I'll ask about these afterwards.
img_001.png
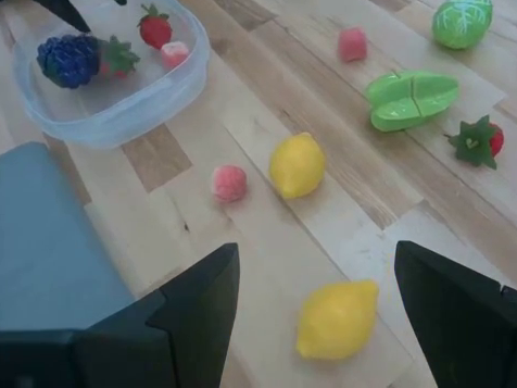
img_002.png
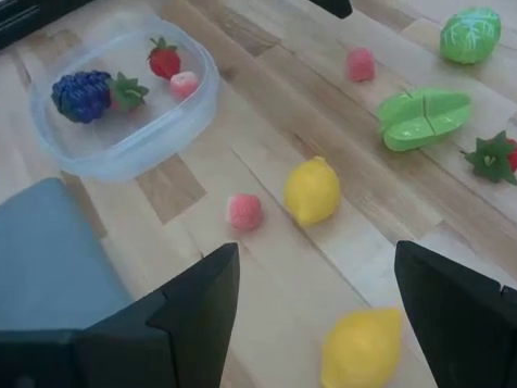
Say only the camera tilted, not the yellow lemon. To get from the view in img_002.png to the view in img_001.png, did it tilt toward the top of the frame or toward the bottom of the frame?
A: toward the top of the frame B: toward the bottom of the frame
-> A
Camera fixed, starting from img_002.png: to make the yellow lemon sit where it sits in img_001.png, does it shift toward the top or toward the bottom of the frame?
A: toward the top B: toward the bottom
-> B
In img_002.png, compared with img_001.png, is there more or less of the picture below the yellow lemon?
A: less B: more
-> B
